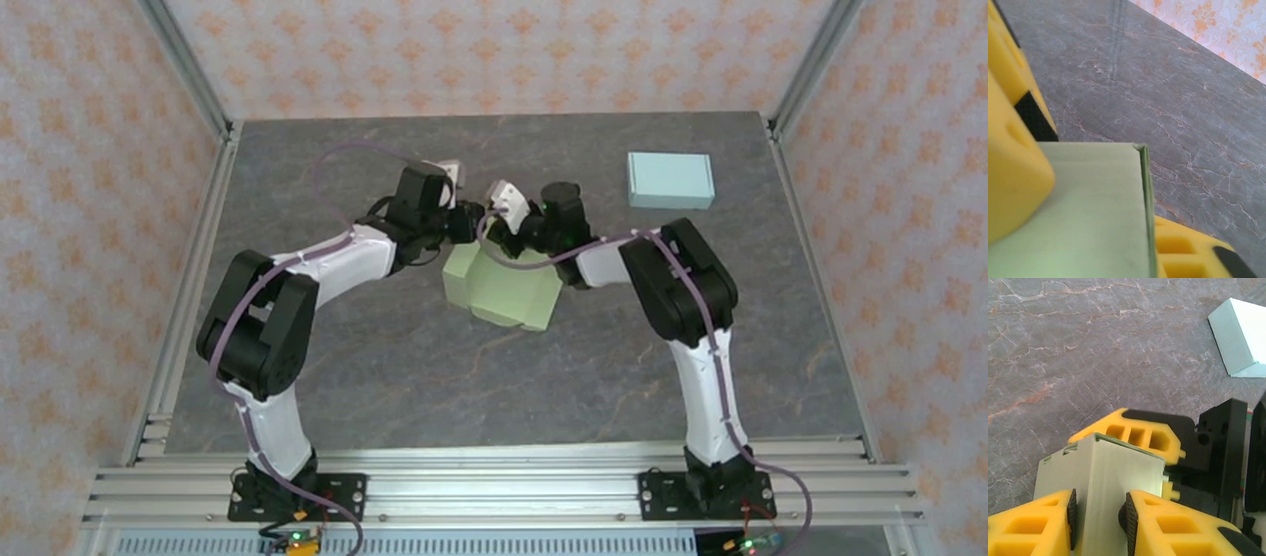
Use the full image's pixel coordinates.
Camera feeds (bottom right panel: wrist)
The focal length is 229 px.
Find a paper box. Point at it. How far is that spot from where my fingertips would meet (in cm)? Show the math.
Where the fingertips would meet: at (1101, 502), depth ≈ 9.4 cm
Paper box: at (1107, 481), depth ≈ 9.3 cm
Forward = object depth - fingertip depth = 9.3 - 9.4 = -0.1 cm
Right of the fingertips ≈ 0.2 cm
Down from the fingertips ≈ -0.9 cm
Distance = sqrt(forward^2 + right^2 + down^2) = sqrt((-0.1)^2 + 0.2^2 + (-0.9)^2) = 0.9 cm
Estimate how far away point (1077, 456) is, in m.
0.107
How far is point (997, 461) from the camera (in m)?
0.168
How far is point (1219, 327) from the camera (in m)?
0.338
